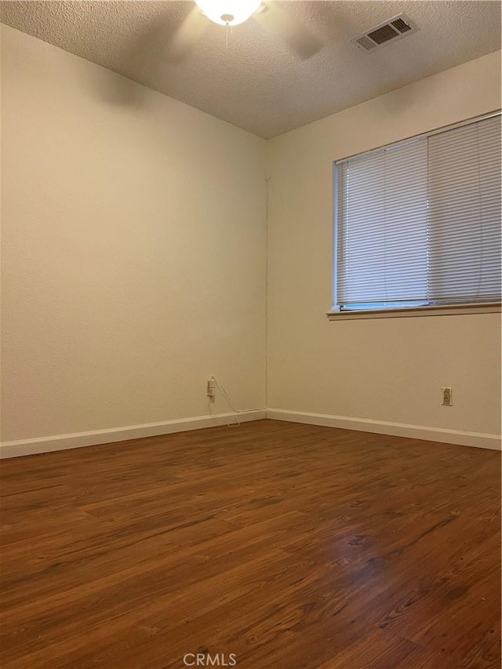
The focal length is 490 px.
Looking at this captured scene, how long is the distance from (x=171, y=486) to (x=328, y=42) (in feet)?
8.58

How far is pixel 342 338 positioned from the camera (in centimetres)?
367

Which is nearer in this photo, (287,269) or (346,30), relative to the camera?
(346,30)

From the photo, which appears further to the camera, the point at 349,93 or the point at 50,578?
the point at 349,93

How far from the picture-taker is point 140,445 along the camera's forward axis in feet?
9.75

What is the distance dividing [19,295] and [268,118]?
7.74 feet

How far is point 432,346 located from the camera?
125 inches

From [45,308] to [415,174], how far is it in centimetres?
257

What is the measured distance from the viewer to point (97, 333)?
3066mm

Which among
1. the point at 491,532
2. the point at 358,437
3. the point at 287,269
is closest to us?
the point at 491,532

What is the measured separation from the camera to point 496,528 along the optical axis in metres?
1.57

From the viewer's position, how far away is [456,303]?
310 cm

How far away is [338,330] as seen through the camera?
12.1ft

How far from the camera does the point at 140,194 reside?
332 cm

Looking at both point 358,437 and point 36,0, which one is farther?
point 358,437

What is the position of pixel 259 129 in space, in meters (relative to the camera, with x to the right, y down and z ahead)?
(0.07, -1.72, 4.07)

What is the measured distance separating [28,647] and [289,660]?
0.50 metres

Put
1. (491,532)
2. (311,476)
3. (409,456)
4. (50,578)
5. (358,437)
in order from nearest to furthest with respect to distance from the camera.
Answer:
(50,578), (491,532), (311,476), (409,456), (358,437)

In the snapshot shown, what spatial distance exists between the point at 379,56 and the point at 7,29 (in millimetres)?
2171

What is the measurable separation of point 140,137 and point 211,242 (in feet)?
2.95

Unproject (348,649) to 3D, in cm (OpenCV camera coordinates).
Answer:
(19, 61, 93)

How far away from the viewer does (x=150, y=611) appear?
1.07 m

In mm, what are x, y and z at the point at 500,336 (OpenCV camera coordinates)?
(1476, 14, 2869)
